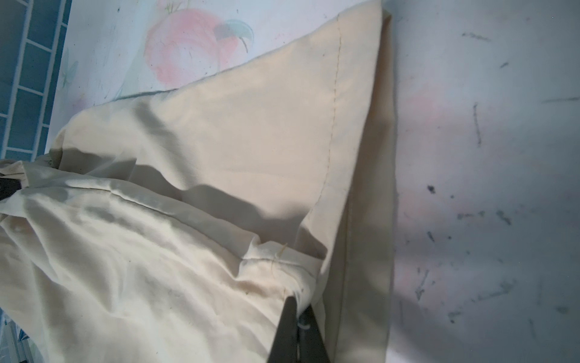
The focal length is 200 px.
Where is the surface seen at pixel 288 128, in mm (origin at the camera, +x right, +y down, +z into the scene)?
(-4, -35, 127)

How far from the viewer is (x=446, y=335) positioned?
0.09 metres

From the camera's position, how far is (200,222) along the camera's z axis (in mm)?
145

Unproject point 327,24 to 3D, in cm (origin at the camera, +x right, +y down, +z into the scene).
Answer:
(1.9, -8.9, 11.9)

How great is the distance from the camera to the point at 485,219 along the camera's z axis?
8.5 centimetres

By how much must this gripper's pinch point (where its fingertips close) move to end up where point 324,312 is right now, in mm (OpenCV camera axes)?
(17, 11, 14)

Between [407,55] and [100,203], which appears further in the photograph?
[100,203]

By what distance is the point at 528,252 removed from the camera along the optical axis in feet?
0.26

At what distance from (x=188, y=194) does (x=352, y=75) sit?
14.2cm

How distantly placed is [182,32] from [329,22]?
0.17 metres

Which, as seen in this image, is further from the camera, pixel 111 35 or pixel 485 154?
pixel 111 35

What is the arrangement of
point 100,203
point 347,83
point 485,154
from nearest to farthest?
1. point 485,154
2. point 347,83
3. point 100,203

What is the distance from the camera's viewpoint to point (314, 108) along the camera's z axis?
120 mm

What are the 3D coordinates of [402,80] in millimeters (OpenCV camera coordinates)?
(55, -51, 103)

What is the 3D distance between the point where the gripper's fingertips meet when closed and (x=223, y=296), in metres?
0.06

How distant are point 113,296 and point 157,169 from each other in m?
0.11

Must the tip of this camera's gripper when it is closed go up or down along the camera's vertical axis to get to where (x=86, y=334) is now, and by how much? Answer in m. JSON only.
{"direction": "down", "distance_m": 0.078}

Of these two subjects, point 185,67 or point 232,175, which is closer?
point 232,175

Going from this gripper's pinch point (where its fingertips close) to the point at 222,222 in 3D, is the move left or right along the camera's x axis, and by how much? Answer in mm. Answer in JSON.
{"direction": "left", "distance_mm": 49}

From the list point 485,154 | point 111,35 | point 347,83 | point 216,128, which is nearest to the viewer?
point 485,154

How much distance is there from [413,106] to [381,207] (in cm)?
4.9

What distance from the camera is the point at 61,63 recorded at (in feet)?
1.39

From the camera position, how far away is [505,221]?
8.2 centimetres

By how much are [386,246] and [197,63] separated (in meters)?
0.21

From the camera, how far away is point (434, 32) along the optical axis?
9.9 cm

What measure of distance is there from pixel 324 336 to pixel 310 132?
0.10 meters

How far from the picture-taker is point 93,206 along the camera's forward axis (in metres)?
0.19
